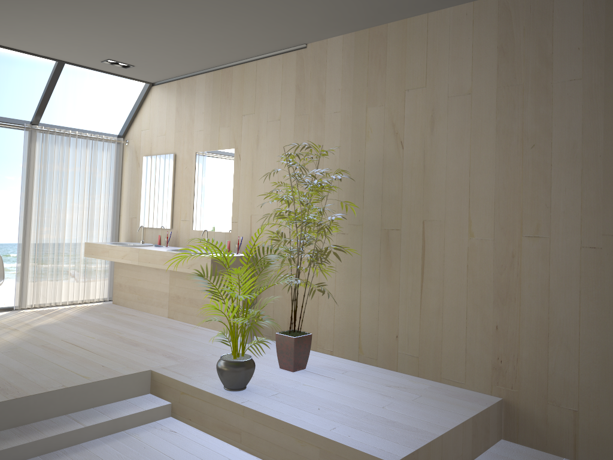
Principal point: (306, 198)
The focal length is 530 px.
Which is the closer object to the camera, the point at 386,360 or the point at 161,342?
the point at 386,360

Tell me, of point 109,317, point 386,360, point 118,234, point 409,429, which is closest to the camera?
point 409,429

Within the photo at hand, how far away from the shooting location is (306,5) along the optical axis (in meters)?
3.99

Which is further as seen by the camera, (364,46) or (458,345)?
(364,46)

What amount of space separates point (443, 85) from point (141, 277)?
4146 millimetres

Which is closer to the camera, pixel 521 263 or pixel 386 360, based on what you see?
pixel 521 263

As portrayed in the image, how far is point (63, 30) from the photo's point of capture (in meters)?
4.76

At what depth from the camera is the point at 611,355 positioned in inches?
123

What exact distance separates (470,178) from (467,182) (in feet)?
0.13

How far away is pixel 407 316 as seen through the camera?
13.2 ft

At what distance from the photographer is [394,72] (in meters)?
4.23

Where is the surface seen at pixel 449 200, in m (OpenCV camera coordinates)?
(1.04, 0.02, 3.86)

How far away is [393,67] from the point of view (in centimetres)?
424

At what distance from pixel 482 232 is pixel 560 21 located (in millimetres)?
1460

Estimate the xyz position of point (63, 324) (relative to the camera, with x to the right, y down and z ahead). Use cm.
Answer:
(-245, 127, 534)

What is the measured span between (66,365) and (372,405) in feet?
7.43

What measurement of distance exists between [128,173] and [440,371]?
4.70 metres

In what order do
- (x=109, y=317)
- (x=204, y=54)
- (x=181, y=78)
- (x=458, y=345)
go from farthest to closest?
(x=181, y=78)
(x=109, y=317)
(x=204, y=54)
(x=458, y=345)

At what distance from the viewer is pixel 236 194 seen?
17.7 feet

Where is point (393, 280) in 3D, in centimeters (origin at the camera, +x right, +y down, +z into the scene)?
(67, 64, 413)

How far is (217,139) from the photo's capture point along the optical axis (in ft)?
18.6

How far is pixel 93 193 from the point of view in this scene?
6547mm

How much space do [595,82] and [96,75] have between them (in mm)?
15574
